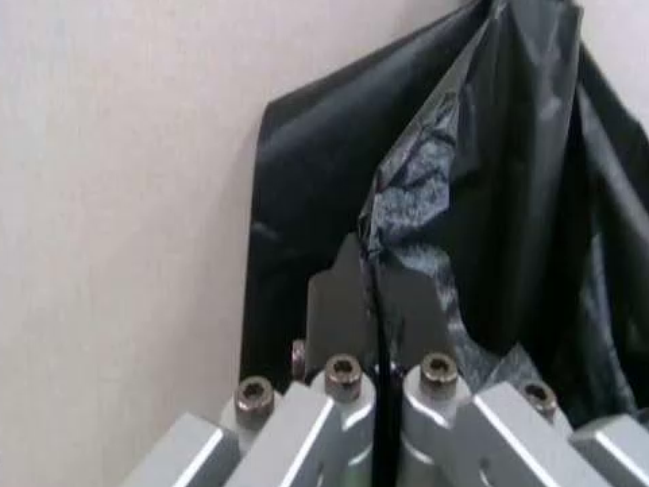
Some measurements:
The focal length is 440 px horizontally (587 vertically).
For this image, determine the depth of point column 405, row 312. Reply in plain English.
Point column 405, row 312 sits 11.0 cm from the camera.

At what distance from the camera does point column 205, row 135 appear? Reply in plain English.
Along the camera's viewing axis, point column 205, row 135 is 23.7 cm out.

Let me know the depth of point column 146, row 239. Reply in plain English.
The z-distance from the camera to point column 146, row 239 is 24.4 cm.

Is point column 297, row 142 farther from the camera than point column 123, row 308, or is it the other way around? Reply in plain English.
Comparing point column 123, row 308 and point column 297, row 142, the more distant object is point column 123, row 308.

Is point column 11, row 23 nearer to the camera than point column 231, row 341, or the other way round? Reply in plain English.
Looking at point column 231, row 341 and point column 11, row 23, what sits nearer the lens is point column 11, row 23.

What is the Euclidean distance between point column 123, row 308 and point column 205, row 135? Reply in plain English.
The Euclidean distance from point column 123, row 308 to point column 205, row 135 measures 9.0 cm.

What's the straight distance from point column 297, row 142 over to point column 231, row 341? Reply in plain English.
Between point column 297, row 142 and point column 231, row 341, the distance is 11.3 cm.

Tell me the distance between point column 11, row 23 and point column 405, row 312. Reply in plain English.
The Euclidean distance from point column 11, row 23 to point column 405, row 312 measures 20.8 cm.

